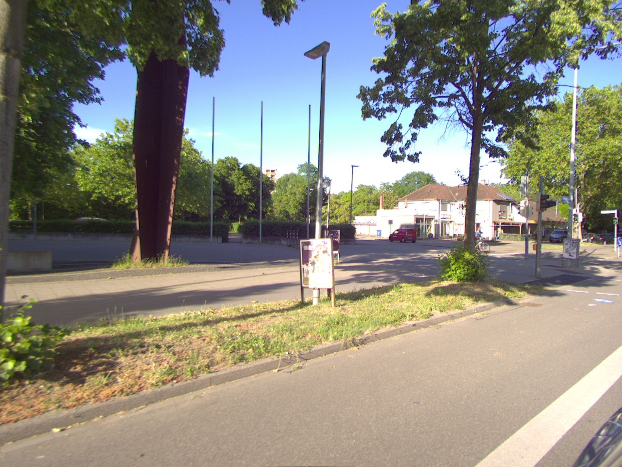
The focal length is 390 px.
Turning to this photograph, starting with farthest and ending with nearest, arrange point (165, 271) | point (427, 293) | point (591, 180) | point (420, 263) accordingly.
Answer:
1. point (591, 180)
2. point (420, 263)
3. point (165, 271)
4. point (427, 293)

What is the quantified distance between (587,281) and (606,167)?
3692 centimetres

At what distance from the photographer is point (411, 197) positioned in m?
71.5

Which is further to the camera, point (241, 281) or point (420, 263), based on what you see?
point (420, 263)

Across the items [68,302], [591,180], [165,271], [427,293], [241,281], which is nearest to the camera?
[68,302]

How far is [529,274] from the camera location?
13.5 meters

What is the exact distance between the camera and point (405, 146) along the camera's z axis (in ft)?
36.1

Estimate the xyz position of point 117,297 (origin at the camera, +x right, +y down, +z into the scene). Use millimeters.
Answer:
(-3705, 1168, 7394)

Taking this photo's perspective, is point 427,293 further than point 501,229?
No

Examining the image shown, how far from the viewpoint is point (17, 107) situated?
3722 millimetres

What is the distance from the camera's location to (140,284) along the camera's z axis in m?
8.76

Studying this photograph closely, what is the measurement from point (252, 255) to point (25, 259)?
8.38m

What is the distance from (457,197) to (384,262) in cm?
5999

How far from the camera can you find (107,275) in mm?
9706

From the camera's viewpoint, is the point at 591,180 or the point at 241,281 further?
the point at 591,180

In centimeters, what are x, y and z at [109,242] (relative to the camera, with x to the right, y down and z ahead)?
(-1243, 53, 2381)

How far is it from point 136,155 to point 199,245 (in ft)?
38.5

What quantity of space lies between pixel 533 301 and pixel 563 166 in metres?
39.7

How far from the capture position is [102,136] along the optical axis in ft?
103

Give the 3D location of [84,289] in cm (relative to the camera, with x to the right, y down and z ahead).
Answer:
(-457, 109, 780)

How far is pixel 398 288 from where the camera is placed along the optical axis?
862 centimetres

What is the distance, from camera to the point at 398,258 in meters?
18.0

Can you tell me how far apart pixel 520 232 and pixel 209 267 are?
60.8 meters
